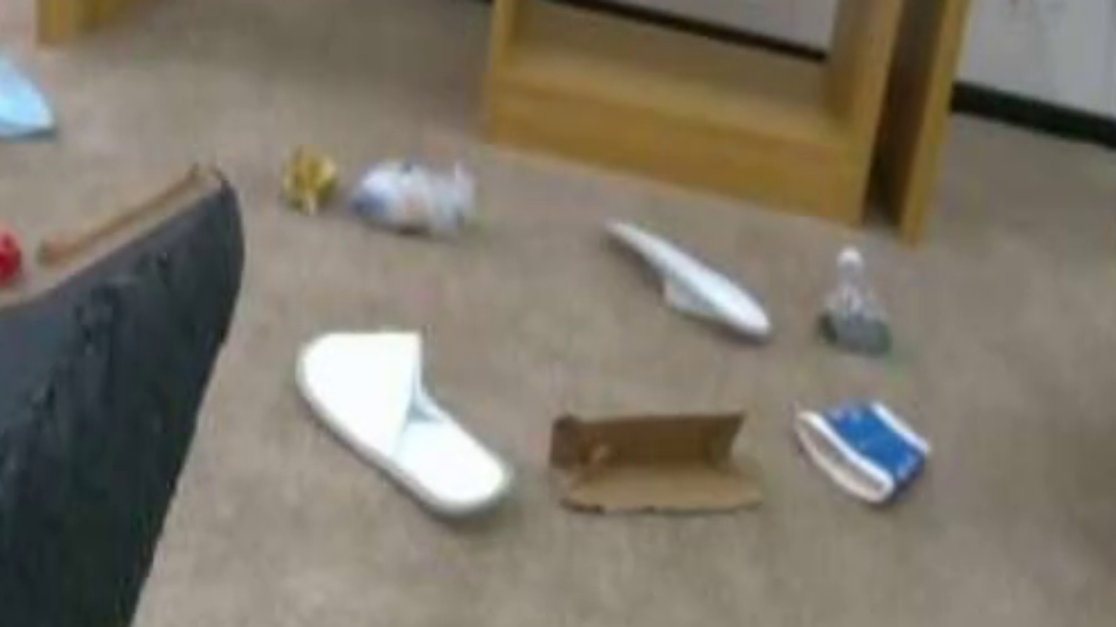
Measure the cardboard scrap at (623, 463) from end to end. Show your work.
Real size ≈ 19.1 cm
Edges: (551, 465), (736, 462)
Size in the image = √((736 - 551)² + (465 - 462)²) = 185 px
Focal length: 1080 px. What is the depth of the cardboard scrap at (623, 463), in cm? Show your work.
Depth = focal length · real size / size in the image = 1080 · 19.1 / 185 = 111.5 cm
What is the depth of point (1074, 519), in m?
1.141
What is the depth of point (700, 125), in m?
1.617
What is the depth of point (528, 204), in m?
1.503
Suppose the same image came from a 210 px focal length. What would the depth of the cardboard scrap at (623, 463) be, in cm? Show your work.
Depth = focal length · real size / size in the image = 210 · 19.1 / 185 = 21.7 cm
